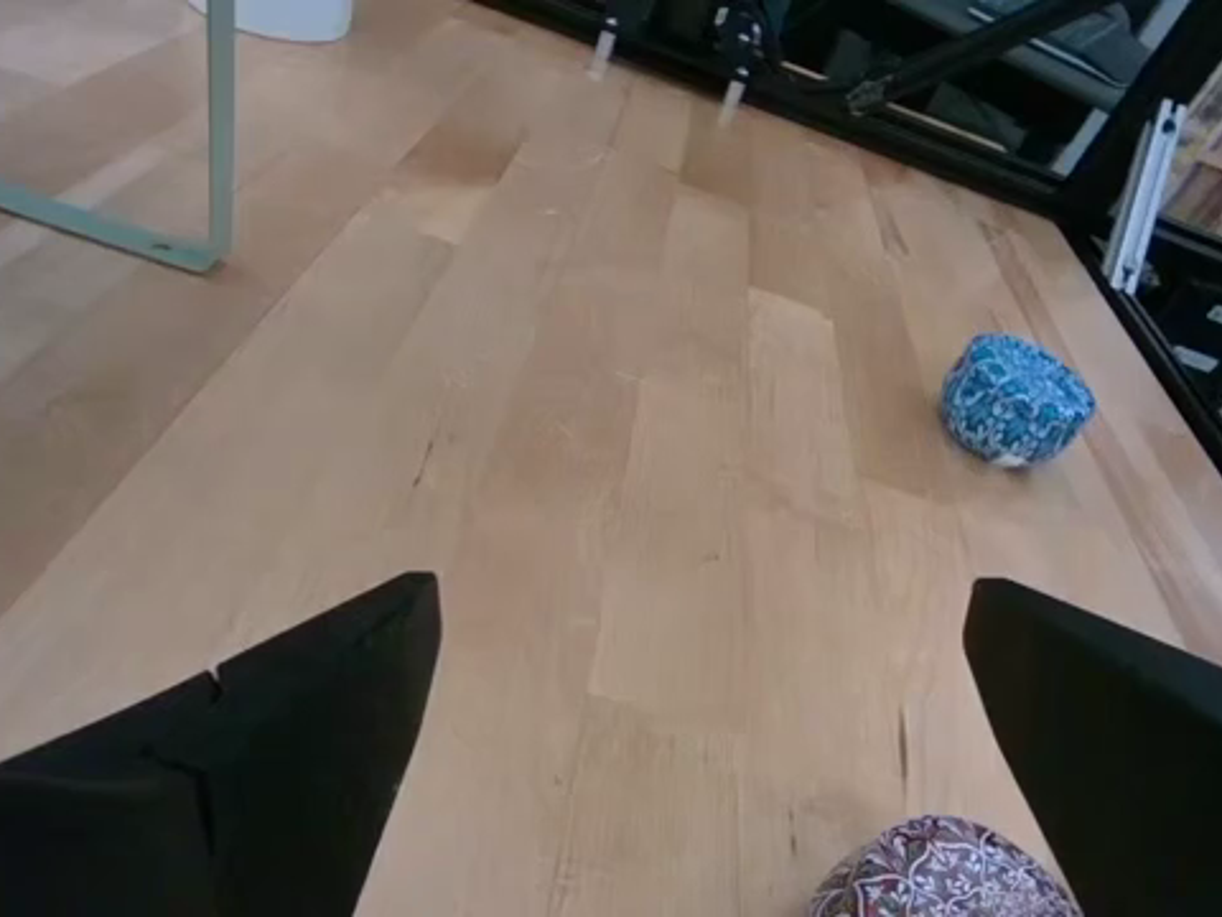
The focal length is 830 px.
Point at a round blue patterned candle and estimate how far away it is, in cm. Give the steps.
Position in the image: (1019, 403)
Endpoints: (954, 365), (1069, 442)
Size in pixels = sqrt((1069 - 954)^2 + (442 - 365)^2) = 138 px
Physical size ≈ 6.0 cm
Depth = focal length * physical size / size in pixels = 830 * 6.0 / 138 = 36.1 cm
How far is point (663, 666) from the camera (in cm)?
24.5
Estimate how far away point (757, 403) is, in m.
0.363
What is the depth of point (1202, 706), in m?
0.068
